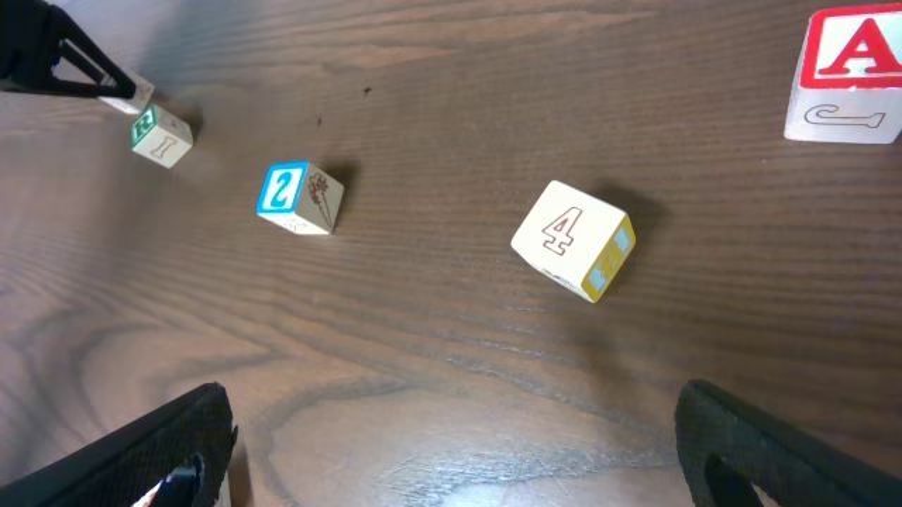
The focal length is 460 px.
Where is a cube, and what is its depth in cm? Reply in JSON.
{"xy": [574, 238], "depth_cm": 15.7}
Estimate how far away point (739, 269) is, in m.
0.157
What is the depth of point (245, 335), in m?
0.260
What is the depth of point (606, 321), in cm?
17.2
